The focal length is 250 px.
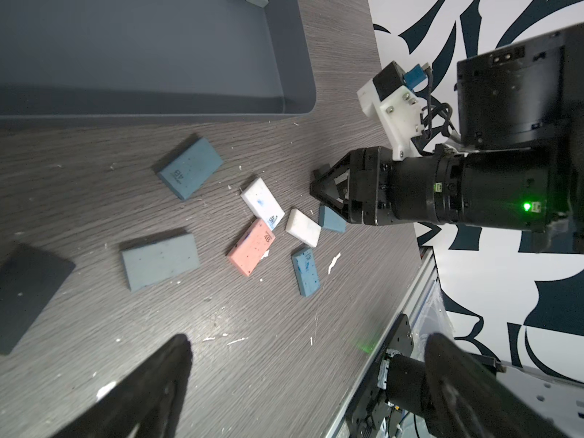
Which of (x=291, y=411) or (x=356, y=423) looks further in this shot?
(x=356, y=423)

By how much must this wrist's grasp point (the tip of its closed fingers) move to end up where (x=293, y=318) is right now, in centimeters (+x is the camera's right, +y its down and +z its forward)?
(-0.2, 5.4, 17.2)

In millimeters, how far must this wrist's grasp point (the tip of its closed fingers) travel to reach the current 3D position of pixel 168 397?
49

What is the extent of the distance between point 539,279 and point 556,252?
0.210 feet

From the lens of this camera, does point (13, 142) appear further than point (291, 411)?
No

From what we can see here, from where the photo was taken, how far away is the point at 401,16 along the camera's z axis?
0.466 m

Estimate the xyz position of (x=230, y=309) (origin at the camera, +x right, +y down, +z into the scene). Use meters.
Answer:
(-0.052, 0.073, 0.218)

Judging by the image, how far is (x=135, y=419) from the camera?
7.1 cm

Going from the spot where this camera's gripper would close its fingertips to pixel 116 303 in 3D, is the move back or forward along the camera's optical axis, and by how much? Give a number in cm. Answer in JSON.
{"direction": "forward", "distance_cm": 6.6}

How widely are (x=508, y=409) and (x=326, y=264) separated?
254 millimetres

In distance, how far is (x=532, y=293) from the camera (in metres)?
0.495

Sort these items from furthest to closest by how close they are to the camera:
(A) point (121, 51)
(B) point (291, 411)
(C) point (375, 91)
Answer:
(B) point (291, 411) → (C) point (375, 91) → (A) point (121, 51)

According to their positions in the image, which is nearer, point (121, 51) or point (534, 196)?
point (534, 196)

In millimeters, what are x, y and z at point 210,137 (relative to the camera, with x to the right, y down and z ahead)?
(-69, -66, 212)

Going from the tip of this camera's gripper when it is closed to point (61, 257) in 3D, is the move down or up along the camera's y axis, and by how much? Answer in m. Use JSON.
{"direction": "up", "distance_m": 0.027}

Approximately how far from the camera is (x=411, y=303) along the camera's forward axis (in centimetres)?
48.9

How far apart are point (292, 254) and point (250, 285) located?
0.060 meters

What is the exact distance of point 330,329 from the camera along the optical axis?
12.24 inches

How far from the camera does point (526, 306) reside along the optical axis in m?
0.512

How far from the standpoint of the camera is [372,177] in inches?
8.20

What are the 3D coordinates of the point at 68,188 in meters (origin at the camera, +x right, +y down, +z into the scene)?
(-0.130, -0.017, 0.149)

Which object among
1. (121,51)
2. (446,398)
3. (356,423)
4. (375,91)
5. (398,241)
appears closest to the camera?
(446,398)

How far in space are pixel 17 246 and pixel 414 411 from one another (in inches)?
16.63

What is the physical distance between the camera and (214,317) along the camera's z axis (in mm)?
207

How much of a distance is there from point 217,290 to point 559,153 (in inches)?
9.81

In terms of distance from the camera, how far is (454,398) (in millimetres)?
79

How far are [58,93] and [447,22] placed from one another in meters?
0.572
